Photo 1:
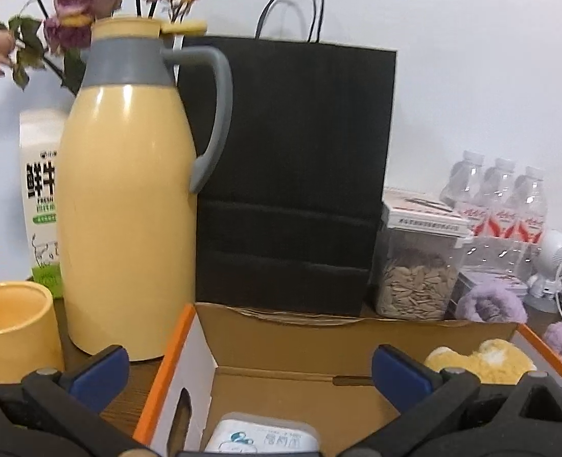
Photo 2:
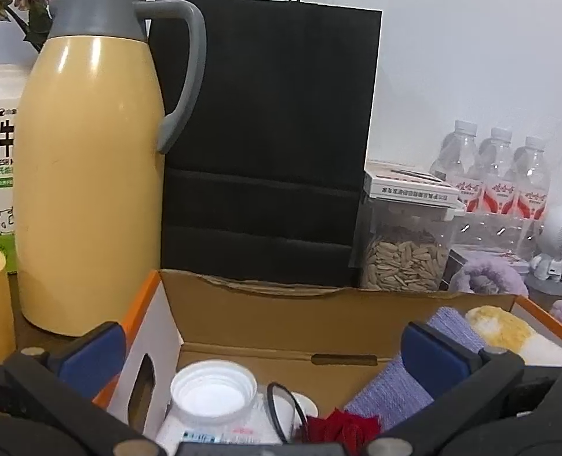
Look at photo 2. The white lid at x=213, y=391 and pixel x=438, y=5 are 56 cm apart.
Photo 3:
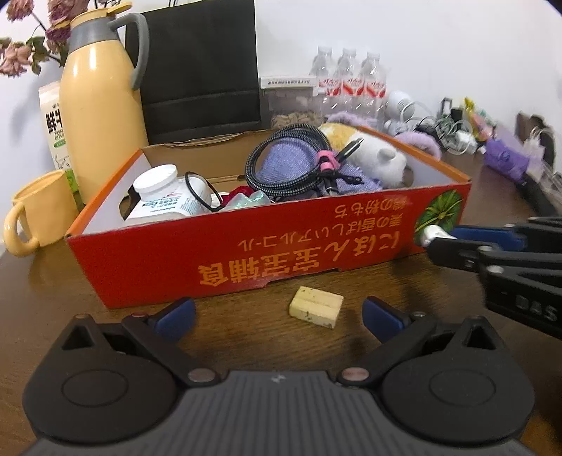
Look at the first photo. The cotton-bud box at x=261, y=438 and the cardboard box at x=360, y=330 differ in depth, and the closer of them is the cotton-bud box.
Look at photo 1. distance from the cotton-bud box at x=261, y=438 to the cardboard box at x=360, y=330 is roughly 15 cm
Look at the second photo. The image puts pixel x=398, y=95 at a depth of 55 cm.
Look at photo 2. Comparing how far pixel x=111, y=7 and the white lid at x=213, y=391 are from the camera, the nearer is the white lid at x=213, y=391.
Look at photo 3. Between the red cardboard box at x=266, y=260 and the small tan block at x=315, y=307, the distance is 4 cm.
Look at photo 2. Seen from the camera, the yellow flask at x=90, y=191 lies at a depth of 30 cm.
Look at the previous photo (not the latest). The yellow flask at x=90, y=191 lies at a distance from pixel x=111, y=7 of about 15 cm.
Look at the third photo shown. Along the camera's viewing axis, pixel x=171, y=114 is 42 cm out.
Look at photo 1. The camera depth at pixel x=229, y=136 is 43 cm.
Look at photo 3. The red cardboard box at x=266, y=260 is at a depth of 17 cm.
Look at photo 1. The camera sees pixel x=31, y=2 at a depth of 45 cm.
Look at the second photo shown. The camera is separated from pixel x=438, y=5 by 51 cm.
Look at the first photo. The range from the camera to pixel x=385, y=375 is 12 cm.
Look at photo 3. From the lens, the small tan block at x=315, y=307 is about 16 cm away.
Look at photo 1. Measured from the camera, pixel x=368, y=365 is 33 cm away.
